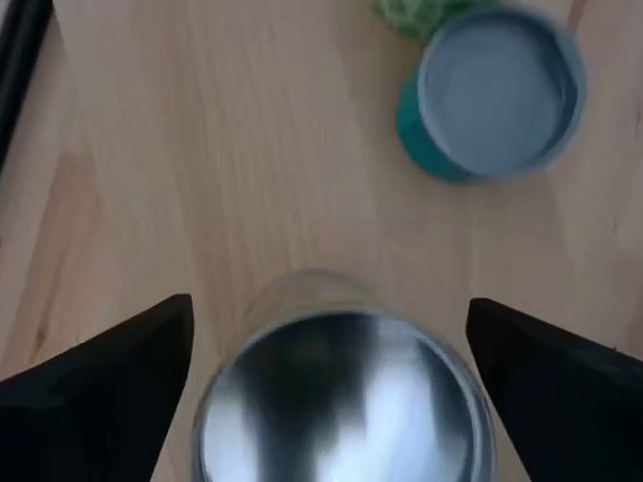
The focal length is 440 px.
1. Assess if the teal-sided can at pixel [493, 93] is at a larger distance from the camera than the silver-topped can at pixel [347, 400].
yes
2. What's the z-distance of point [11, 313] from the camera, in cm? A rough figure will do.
The camera is 32 cm from point [11, 313].
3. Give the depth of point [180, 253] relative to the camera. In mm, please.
The depth is 188 mm.
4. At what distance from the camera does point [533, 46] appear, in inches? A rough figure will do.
It's 7 in away.
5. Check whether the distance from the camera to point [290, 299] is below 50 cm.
yes
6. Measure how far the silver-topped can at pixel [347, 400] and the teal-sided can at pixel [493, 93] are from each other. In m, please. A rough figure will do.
Around 0.14 m, point to point.
